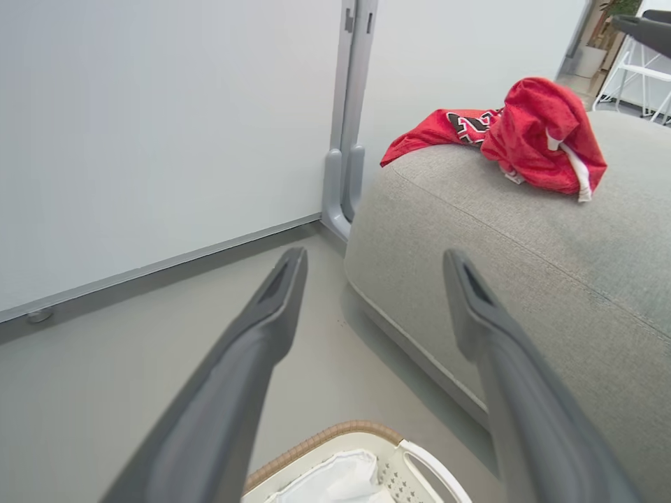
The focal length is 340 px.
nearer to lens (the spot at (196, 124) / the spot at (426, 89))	The spot at (196, 124).
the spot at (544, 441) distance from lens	6 centimetres.
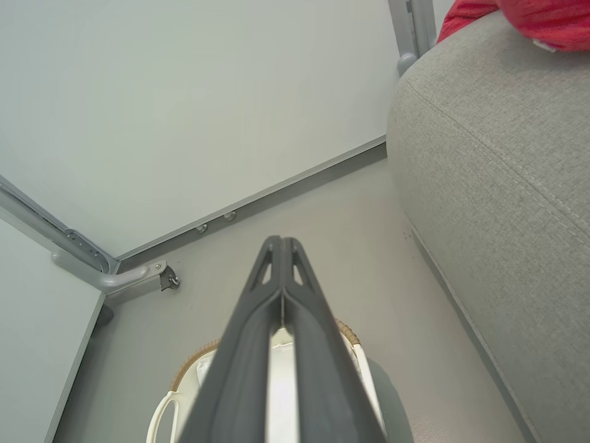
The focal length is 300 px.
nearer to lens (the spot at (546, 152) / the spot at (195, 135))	The spot at (546, 152).
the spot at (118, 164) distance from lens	74 centimetres.
